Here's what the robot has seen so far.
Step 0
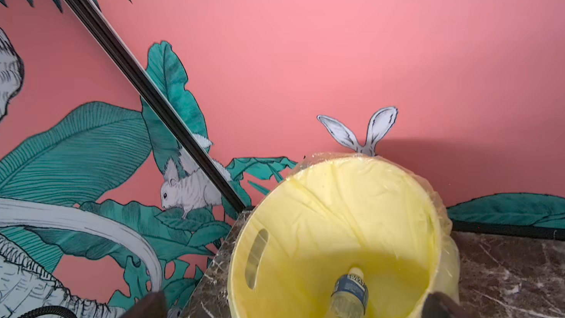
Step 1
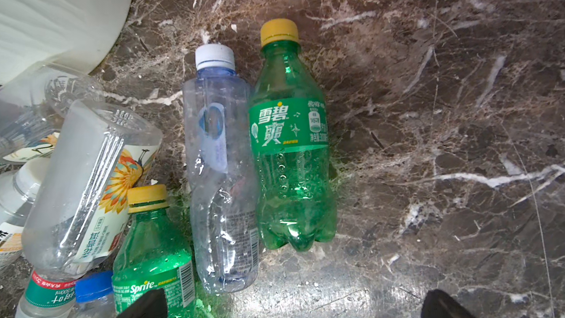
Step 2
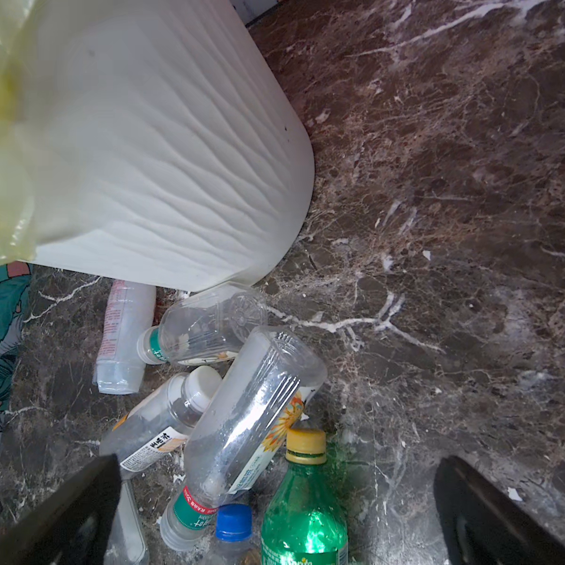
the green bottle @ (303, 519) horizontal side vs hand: right
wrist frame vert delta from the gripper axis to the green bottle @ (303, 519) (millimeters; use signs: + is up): -141
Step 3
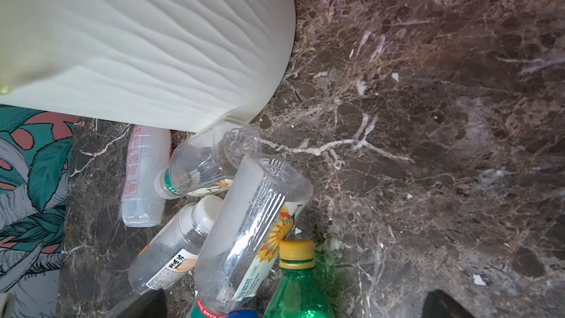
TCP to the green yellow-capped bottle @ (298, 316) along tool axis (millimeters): 65
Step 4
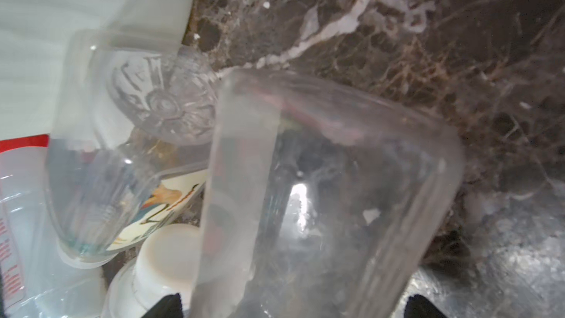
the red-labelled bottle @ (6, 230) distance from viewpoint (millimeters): 176
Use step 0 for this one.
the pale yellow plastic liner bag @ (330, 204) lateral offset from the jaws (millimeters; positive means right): +60
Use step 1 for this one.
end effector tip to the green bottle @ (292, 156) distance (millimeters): 96
